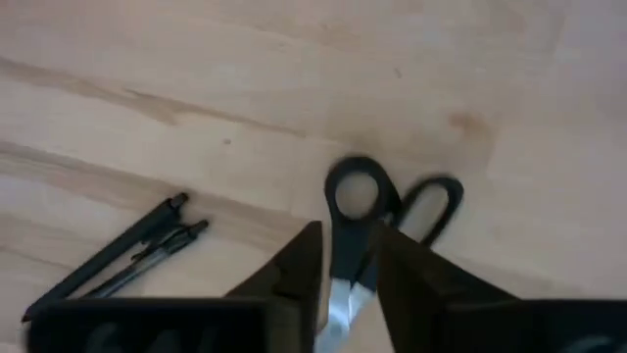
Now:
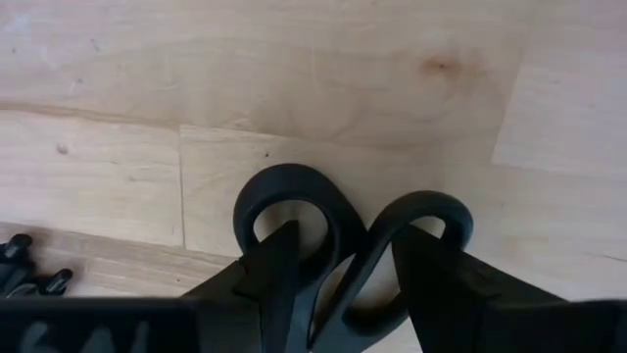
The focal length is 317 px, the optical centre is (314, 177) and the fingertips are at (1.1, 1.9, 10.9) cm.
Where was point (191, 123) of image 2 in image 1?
[312, 134]
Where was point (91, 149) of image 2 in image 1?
[245, 143]
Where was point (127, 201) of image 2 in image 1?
[258, 179]
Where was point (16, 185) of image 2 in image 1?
[190, 160]
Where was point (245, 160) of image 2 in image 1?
[339, 158]
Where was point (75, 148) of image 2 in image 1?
[235, 141]
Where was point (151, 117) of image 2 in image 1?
[289, 128]
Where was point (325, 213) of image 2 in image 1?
[378, 184]
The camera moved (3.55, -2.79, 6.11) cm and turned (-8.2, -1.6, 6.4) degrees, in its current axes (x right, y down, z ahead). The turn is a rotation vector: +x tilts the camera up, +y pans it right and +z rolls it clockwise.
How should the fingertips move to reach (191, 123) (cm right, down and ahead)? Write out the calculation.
Same point in image 1: (312, 134)
Lens distortion: small
Corrected for the turn = (312, 134) rotated by (8.2, 1.6, -6.4) degrees = (313, 87)
Parallax in x = 313 − 191 = 122 px
Pixels from centre = 313 − 314 = -1 px
Depth = (focal length × move right − pixels from centre × move ahead) ÷ parallax = (317 × 3.55 − (-1) × 6.11) ÷ 122 = (1125.35 − (-6.11)) ÷ 122 = 1131.46 ÷ 122 = 9.3 cm
Right of the camera = (x − centre x) × depth ÷ focal length = (191 − 314) × 9.3 ÷ 317 = -3.6 cm
Down from the camera = (y − centre y) × depth ÷ focal length = (123 − 177) × 9.3 ÷ 317 = -1.6 cm
From the fingertips = (right, down, depth) − fingertips = (-3.6, -1.6, 9.3) − (1.1, 1.9, 10.9) = (-4.7, -3.5, -1.6) cm
Between the fingers? no
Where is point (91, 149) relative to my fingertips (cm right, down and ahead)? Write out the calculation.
Same point in image 1: (245, 143)
Lens distortion: small
Corrected for the turn = (245, 143) rotated by (8.2, 1.6, -6.4) degrees = (247, 104)
Parallax in x = 247 − 91 = 156 px
Pixels from centre = 247 − 314 = -67 px
Depth = (focal length × move right − pixels from centre × move ahead) ÷ parallax = (317 × 3.55 − (-67) × 6.11) ÷ 156 = (1125.35 − (-409.37)) ÷ 156 = 1534.72 ÷ 156 = 9.8 cm
Right of the camera = (x − centre x) × depth ÷ focal length = (91 − 314) × 9.8 ÷ 317 = -6.9 cm
Down from the camera = (y − centre y) × depth ÷ focal length = (149 − 177) × 9.8 ÷ 317 = -0.9 cm
From the fingertips = (right, down, depth) − fingertips = (-6.9, -0.9, 9.8) − (1.1, 1.9, 10.9) = (-8.0, -2.8, -1.1) cm
Between the fingers? no
